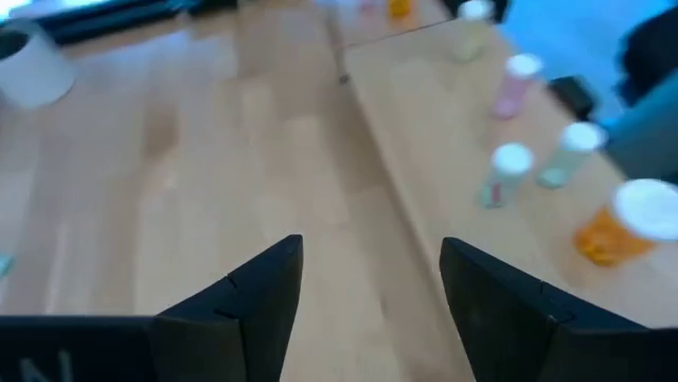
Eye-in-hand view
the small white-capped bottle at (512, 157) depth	25.9 centimetres
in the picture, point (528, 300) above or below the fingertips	below
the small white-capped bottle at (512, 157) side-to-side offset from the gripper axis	right by 11.8 centimetres
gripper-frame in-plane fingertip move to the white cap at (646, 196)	right by 19.3 centimetres, down by 2.3 centimetres
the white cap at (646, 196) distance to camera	22.6 centimetres
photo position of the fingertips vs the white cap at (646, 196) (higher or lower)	lower
